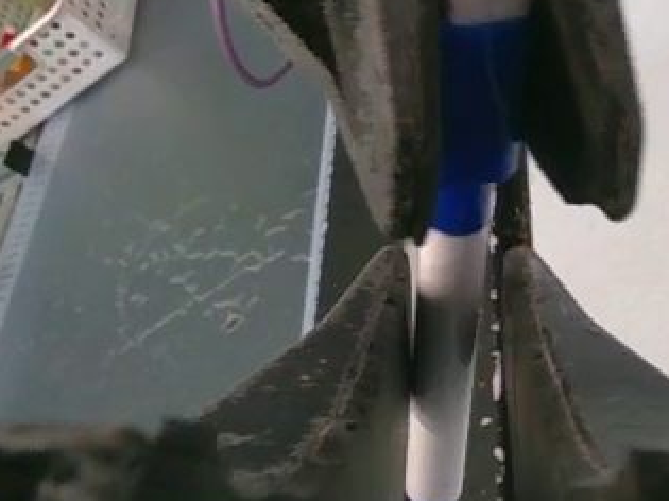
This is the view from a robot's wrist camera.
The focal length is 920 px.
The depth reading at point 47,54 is 87 centimeters.
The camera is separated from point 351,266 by 53 centimeters.
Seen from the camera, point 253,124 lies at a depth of 68 centimeters.
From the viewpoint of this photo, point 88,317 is 70 centimeters away.
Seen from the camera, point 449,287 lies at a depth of 11 centimeters.
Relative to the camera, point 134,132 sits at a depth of 80 centimeters.
